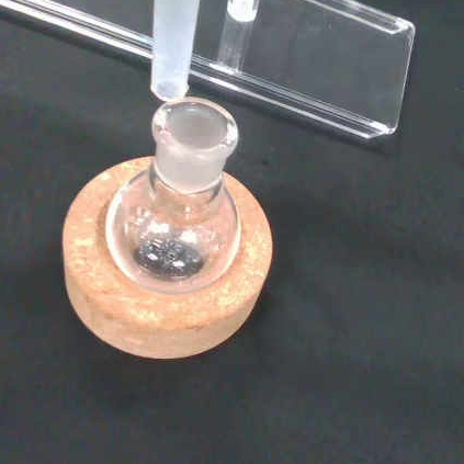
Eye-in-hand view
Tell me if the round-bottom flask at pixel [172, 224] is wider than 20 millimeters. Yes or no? Yes.
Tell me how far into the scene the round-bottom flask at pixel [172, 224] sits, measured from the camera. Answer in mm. 239 millimeters.
